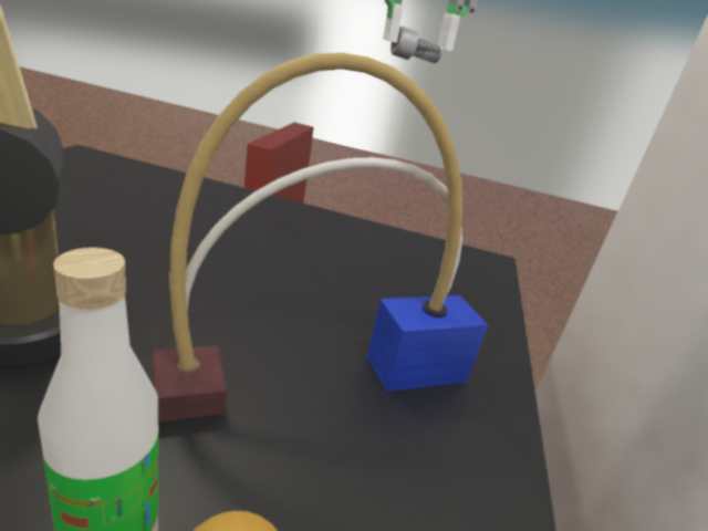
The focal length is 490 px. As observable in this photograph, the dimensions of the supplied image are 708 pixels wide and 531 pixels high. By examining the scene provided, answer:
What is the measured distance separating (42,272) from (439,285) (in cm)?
39.2

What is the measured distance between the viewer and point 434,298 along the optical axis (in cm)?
53.1

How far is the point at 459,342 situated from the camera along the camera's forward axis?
539 mm

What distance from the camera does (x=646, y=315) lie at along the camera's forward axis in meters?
0.667

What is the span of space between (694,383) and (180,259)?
53.7 centimetres

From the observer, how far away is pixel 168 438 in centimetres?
43.4

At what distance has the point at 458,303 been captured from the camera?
0.568m

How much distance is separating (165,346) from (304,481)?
0.224m

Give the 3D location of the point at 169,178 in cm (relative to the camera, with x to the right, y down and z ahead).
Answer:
(-36.6, -17.3, 98.0)

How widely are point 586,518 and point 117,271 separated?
71.1 centimetres

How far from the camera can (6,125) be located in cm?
39.6

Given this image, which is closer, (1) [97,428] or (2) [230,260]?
(1) [97,428]

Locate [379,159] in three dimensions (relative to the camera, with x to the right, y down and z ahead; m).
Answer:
(0.024, -0.098, 0.456)

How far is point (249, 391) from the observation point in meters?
0.503

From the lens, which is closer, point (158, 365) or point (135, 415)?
point (135, 415)

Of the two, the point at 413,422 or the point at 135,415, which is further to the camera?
the point at 413,422

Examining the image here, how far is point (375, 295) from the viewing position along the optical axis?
71.9 centimetres
